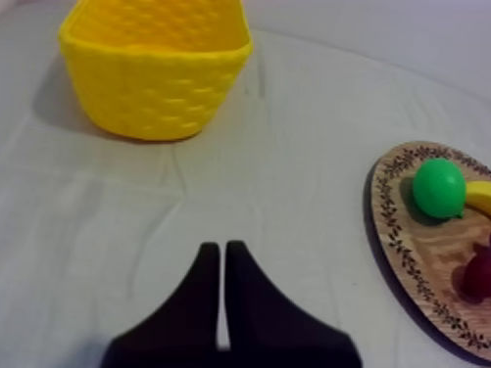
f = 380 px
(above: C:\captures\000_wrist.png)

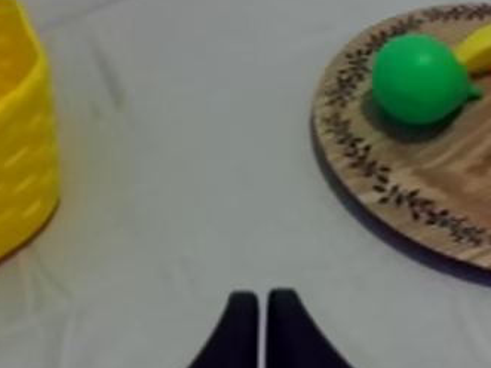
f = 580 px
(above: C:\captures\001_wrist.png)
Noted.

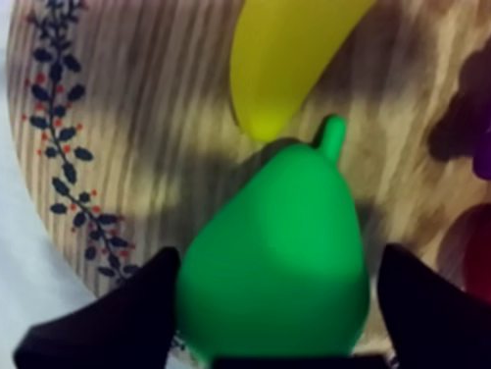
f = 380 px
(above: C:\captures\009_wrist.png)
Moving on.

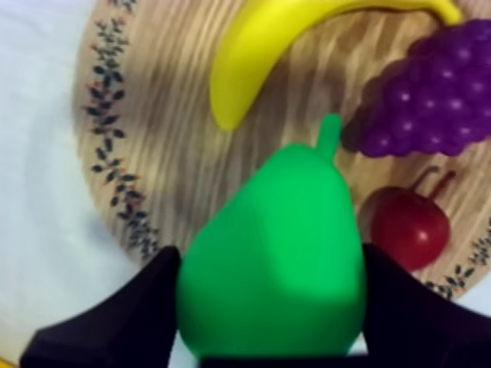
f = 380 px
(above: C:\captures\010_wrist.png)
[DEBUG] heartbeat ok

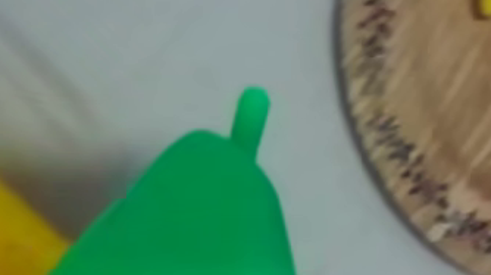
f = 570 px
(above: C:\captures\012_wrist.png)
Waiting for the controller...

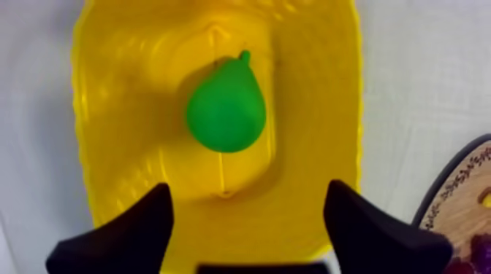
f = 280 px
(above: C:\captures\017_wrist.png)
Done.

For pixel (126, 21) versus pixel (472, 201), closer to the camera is pixel (126, 21).
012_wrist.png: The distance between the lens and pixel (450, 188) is 36.8 centimeters.
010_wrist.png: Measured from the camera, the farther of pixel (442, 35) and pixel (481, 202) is pixel (481, 202).
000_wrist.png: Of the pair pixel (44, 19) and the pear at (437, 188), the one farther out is pixel (44, 19).
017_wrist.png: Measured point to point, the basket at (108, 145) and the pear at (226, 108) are 9.6 centimeters apart.
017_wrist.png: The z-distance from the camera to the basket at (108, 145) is 20.1 centimeters.
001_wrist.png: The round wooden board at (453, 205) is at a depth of 35.8 centimeters.
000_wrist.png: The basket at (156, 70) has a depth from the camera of 31.8 centimeters.
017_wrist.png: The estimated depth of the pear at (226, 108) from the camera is 20.2 centimeters.
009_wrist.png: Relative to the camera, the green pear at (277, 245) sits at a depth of 10.3 centimeters.
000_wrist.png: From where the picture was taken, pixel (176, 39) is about 51.3 centimeters away.
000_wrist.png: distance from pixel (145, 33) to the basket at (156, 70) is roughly 22.1 centimeters
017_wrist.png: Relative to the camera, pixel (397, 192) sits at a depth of 30.7 centimeters.
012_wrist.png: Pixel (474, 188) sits 37.0 centimeters from the camera.
